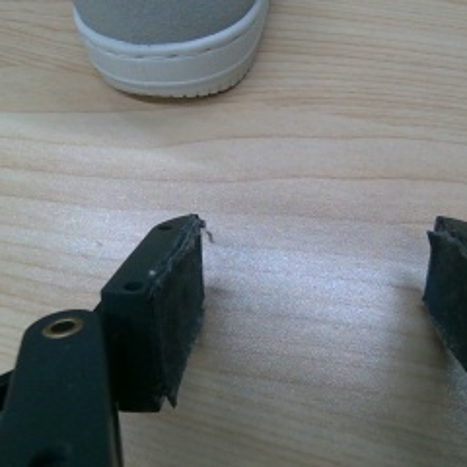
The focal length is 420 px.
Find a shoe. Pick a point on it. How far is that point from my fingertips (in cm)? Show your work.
Where the fingertips would meet: at (314, 257), depth: about 11.2 cm
Shoe: at (172, 47), depth: about 12.0 cm
Forward = object depth - fingertip depth = 12.0 - 11.2 = 0.8 cm
Right of the fingertips: about -4.0 cm
Down from the fingertips: about -5.9 cm
Distance = sqrt(forward^2 + right^2 + down^2) = sqrt(0.8^2 + (-4.0)^2 + (-5.9)^2) = 7.2 cm
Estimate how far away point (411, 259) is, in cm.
11.4
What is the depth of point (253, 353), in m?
0.101
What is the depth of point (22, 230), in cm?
11.7
